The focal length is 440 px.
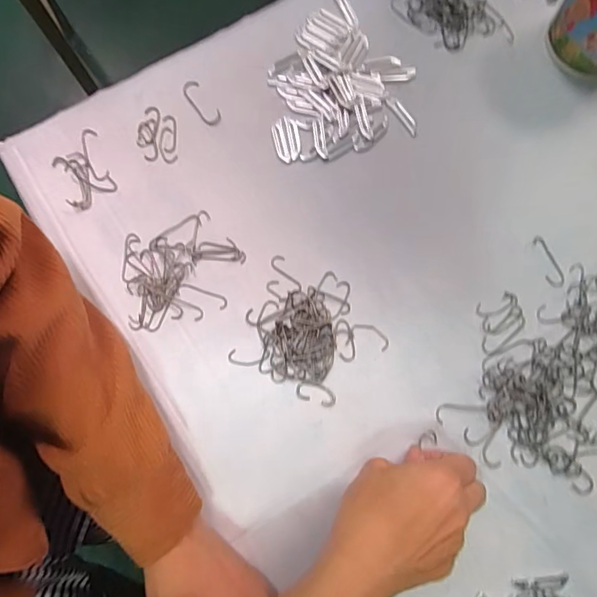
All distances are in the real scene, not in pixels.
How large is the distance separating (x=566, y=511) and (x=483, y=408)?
0.097 m

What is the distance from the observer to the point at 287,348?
1.154 ft

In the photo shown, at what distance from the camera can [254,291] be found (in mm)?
363

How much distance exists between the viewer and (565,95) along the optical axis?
0.400 metres

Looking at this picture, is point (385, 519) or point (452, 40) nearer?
point (385, 519)

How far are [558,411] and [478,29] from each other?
1.138 ft

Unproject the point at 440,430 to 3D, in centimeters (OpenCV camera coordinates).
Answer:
(11.1, 10.4, 34.1)

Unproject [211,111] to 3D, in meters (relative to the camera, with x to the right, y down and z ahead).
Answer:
(-0.077, -0.166, 0.394)

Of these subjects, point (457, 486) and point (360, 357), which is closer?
point (457, 486)

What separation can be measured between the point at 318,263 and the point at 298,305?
0.131 feet

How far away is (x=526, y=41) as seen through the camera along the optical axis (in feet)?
1.346

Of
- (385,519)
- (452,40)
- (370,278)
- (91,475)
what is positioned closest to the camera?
(385,519)

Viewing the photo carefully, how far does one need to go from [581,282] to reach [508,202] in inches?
3.54

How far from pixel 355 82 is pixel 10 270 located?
31.7 centimetres

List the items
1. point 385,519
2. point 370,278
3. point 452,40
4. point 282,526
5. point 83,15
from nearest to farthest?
1. point 385,519
2. point 282,526
3. point 370,278
4. point 452,40
5. point 83,15

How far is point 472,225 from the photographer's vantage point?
37.7 cm

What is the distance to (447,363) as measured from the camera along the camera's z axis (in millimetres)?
352

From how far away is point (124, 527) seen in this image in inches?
11.07

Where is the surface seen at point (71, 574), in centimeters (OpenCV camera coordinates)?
(-22.8, 27.7, 43.5)

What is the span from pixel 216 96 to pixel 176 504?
337 mm

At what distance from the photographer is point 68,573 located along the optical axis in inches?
16.85

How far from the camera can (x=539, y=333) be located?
0.357 m

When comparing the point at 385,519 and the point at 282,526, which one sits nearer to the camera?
the point at 385,519
